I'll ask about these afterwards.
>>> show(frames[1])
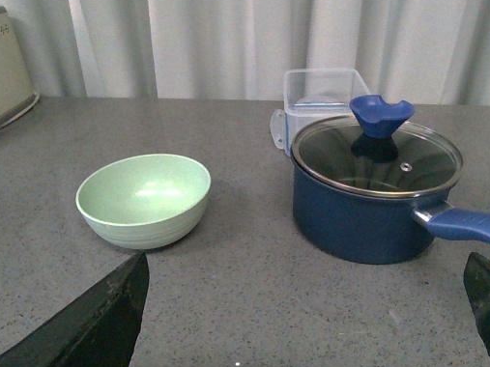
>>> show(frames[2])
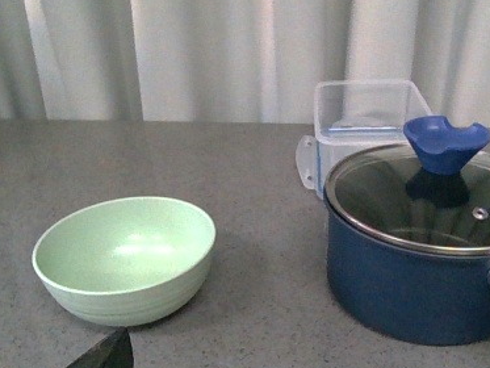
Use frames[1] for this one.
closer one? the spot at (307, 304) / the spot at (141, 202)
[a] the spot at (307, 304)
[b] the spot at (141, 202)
a
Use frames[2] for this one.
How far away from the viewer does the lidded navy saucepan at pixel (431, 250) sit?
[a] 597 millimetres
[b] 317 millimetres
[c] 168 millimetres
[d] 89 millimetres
b
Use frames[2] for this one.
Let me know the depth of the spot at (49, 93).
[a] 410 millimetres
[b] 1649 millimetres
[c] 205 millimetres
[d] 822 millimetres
d
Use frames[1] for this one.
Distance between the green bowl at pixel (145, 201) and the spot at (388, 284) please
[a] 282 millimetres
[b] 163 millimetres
a
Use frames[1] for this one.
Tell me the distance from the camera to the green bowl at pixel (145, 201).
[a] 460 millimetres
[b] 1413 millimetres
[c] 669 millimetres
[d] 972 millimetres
a
